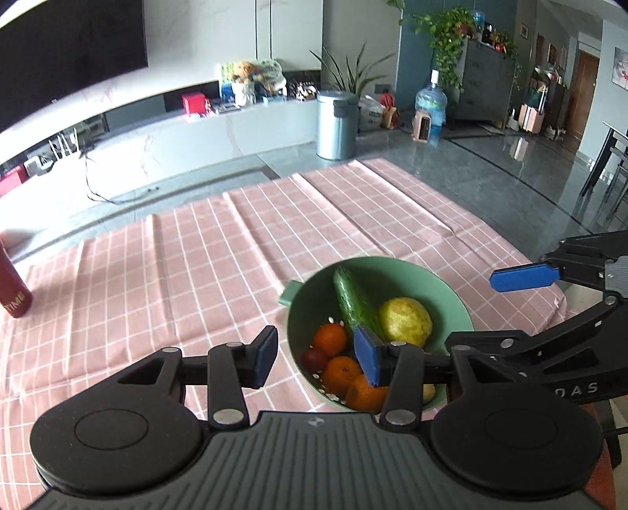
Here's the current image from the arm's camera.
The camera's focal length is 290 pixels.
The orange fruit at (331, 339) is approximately 3.6 cm in width.
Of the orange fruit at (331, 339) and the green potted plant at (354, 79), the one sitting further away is the green potted plant.
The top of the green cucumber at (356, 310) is 7.8 cm above the tabletop.
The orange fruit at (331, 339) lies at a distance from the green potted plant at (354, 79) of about 202.7 cm.
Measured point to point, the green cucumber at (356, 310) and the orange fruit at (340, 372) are 6.9 cm apart.
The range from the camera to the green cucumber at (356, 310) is 30.9 cm.
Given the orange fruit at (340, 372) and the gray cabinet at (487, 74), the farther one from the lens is the gray cabinet.
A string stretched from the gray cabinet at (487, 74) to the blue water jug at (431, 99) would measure 98.8 cm.
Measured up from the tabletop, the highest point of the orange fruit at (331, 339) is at 4.1 cm.
